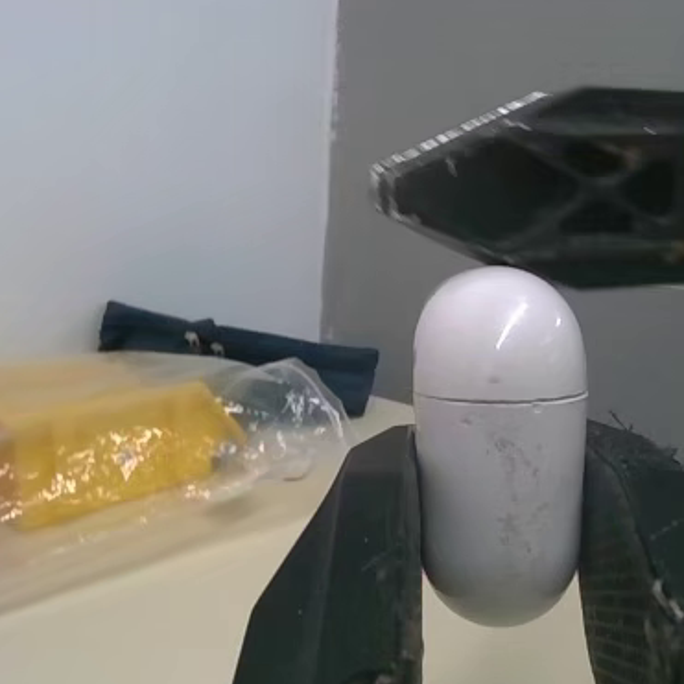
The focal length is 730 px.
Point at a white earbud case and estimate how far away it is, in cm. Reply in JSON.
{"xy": [498, 424], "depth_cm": 7.8}
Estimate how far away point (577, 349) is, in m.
0.08
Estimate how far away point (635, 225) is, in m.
0.10
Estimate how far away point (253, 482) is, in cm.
48.1
